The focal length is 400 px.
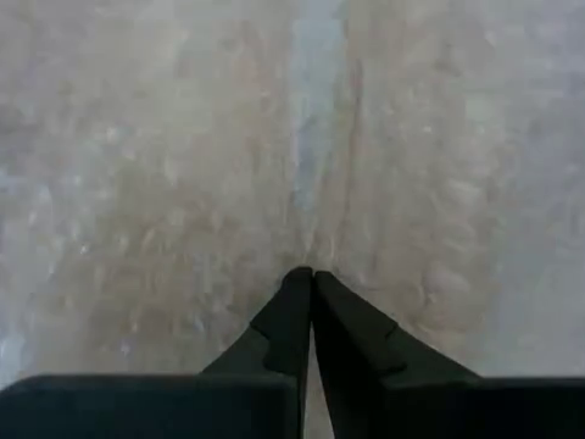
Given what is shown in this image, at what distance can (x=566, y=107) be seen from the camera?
131 millimetres

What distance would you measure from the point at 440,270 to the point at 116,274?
9.2 centimetres

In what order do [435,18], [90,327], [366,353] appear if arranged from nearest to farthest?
[366,353]
[90,327]
[435,18]

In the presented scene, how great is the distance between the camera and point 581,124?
0.133 metres

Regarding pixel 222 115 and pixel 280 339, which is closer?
pixel 280 339

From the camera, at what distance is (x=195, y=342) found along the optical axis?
10.2 centimetres

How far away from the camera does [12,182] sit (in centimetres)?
9.3

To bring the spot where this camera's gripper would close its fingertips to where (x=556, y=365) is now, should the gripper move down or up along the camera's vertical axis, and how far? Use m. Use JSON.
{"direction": "down", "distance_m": 0.027}

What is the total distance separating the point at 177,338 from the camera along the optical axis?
101mm

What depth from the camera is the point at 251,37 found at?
0.354 feet

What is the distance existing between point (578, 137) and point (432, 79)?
0.054 metres

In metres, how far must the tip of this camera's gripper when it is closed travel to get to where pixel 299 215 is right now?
0.022

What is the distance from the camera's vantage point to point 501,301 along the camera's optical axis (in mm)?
126

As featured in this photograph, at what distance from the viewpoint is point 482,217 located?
0.413 feet

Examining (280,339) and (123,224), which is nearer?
(280,339)

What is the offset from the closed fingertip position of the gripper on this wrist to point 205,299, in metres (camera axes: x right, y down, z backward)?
(-0.028, 0.001, 0.006)

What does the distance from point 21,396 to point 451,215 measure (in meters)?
0.117

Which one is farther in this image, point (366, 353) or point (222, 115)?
point (222, 115)

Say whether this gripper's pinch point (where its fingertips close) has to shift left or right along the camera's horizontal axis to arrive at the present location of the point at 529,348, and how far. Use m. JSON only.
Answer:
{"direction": "right", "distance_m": 0.070}

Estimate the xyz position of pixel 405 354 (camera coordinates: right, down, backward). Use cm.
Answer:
(1.8, 2.2, -6.4)

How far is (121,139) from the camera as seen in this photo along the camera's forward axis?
0.331 ft

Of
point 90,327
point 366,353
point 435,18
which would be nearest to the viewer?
point 366,353

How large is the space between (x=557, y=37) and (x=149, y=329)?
6.00 inches

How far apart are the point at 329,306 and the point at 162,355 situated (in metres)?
0.047

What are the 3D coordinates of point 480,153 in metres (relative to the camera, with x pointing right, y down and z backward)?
(0.059, -0.021, -0.126)

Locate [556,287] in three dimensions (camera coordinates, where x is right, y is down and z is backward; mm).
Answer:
(85, 22, -131)

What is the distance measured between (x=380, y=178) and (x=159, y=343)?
77 millimetres
